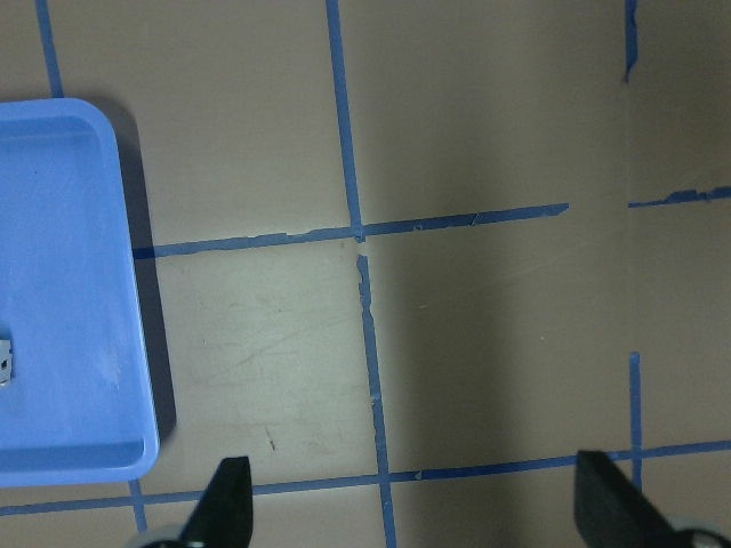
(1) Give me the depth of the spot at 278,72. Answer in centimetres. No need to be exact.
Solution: 44 cm
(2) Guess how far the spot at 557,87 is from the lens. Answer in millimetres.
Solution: 444 mm
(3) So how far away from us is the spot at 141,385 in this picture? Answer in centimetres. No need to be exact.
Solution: 46 cm
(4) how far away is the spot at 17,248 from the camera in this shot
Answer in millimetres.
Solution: 469 mm
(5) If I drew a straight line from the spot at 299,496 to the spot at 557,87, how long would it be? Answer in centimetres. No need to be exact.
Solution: 44 cm
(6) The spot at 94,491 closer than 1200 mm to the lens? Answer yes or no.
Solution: Yes
